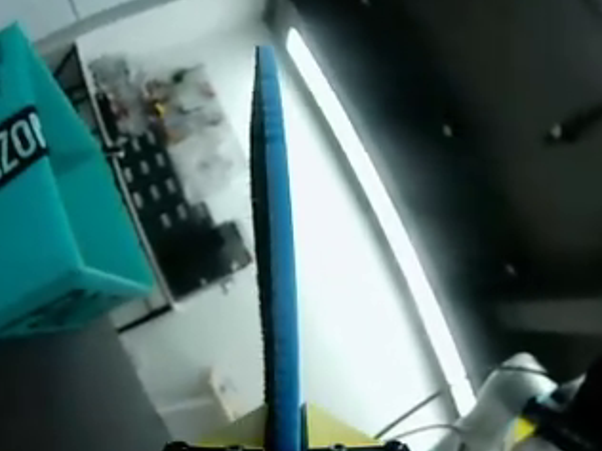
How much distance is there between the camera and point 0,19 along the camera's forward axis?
208.2cm

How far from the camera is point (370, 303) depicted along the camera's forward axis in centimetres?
335.6

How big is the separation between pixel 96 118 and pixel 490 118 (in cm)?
302.6

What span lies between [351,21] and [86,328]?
3.649 m

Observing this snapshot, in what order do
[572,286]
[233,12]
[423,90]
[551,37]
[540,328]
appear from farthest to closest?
1. [233,12]
2. [423,90]
3. [540,328]
4. [572,286]
5. [551,37]

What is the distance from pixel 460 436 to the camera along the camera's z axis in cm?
55.1

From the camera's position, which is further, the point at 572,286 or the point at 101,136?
the point at 101,136

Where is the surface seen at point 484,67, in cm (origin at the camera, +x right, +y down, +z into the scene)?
(129.4, -113.2, 248.2)

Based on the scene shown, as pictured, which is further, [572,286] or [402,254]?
[402,254]

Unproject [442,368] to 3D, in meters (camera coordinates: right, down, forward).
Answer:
(1.256, 1.235, 3.223)

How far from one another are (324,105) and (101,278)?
3168 millimetres

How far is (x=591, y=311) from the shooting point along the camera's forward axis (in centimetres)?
200.0

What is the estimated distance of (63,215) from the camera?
28.5cm

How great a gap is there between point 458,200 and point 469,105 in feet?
2.924

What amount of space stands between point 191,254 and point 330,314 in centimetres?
124.3

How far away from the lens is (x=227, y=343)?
299.8cm

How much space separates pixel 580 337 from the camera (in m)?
2.574

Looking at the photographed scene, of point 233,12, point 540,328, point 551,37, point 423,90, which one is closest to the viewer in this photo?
point 551,37

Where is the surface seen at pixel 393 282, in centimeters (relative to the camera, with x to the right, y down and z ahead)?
(81.4, 49.6, 345.4)

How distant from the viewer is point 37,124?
29.0 cm

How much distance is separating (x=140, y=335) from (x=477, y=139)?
3.026 metres

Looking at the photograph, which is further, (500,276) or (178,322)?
(500,276)

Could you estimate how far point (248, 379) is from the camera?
2970 mm
